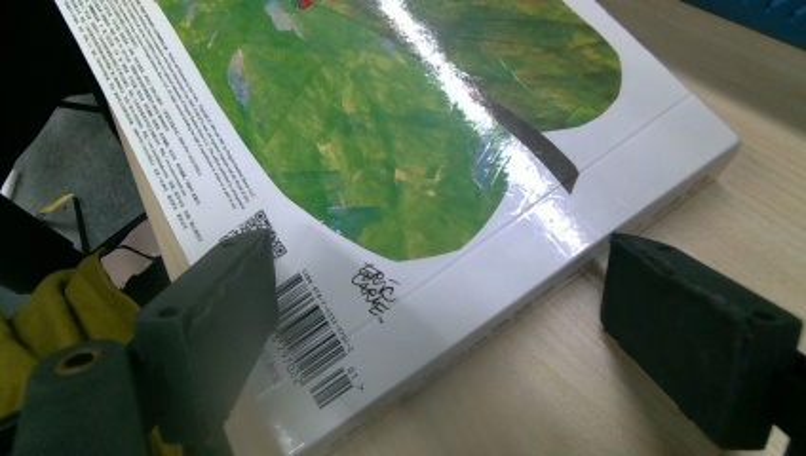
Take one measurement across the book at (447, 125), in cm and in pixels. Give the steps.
Real span ~ 12.8 cm
Edges: (176, 232), (643, 49)
Span in pixels = sqrt((643 - 176)**2 + (232 - 49)**2) = 502 px
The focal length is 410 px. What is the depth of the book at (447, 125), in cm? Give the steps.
Distance from the camera = focal length * real span / span in pixels = 410 * 12.8 / 502 = 10.5 cm
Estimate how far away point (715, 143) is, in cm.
9.2
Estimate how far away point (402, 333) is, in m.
0.089
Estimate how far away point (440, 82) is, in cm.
10.8
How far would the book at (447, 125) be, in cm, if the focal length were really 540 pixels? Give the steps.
Distance from the camera = focal length * real span / span in pixels = 540 * 12.8 / 502 = 13.8 cm
